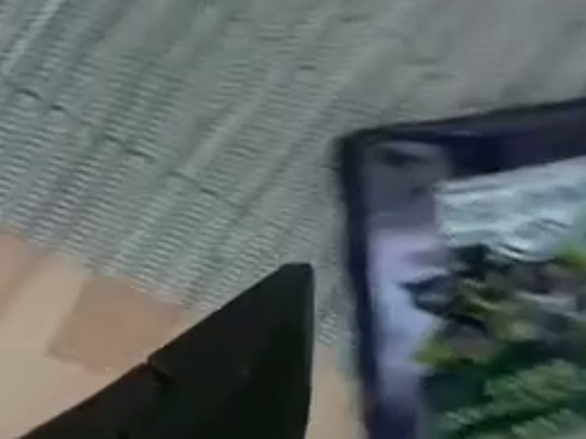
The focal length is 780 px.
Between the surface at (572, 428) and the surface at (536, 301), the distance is 4.0 centimetres.
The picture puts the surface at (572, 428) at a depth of 16.3 centimetres.
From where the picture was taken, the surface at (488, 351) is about 14.5 centimetres away.
